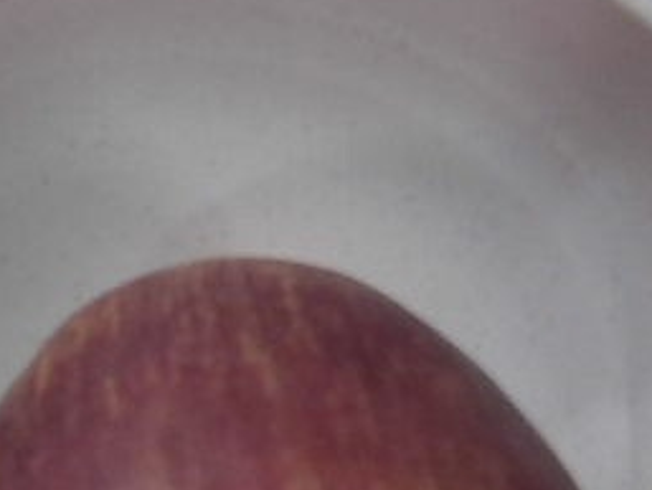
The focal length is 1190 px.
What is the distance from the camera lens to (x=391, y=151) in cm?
16.9

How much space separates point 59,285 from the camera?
0.566 feet

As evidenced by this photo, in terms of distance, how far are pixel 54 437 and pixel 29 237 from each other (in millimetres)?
67

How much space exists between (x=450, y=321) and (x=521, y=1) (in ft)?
0.167

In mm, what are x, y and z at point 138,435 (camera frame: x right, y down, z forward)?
(-17, 17, 105)

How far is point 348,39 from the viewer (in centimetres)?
15.9

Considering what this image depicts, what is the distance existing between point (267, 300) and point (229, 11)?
0.049m

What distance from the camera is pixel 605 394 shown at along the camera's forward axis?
7.21 inches

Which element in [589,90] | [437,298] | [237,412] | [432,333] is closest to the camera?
[237,412]

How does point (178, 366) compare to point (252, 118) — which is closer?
point (178, 366)

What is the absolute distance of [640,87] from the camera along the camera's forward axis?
0.503 ft

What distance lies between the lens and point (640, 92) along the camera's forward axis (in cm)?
15.4

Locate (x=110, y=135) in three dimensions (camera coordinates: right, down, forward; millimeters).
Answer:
(-30, -15, 165)

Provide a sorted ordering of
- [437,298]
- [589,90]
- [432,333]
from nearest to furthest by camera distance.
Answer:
[432,333], [589,90], [437,298]

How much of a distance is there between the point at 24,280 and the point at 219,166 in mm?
34

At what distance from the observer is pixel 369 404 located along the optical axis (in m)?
0.110

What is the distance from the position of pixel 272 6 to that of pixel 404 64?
19 millimetres

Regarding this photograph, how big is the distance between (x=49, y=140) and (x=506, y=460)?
0.083 m

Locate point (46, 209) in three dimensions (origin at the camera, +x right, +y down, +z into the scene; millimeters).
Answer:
(-40, -5, 168)

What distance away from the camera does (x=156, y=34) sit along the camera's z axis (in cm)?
15.8

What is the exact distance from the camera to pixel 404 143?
0.168 meters

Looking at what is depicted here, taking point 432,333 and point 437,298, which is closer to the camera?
point 432,333

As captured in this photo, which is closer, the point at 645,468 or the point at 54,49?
the point at 54,49
